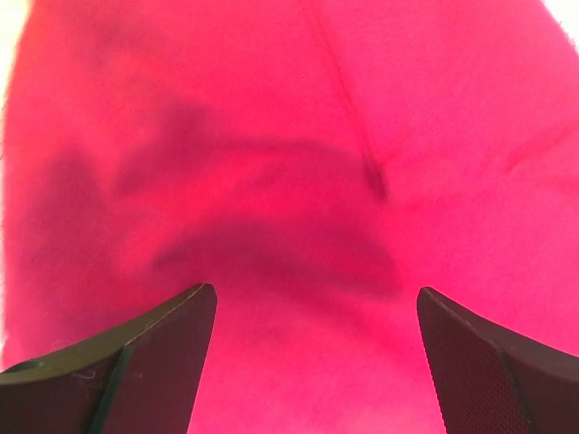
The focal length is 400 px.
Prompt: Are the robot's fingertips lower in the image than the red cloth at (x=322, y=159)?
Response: Yes.

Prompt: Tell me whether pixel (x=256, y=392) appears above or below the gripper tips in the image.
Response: Below.

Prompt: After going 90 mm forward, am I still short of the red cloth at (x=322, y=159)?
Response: No.

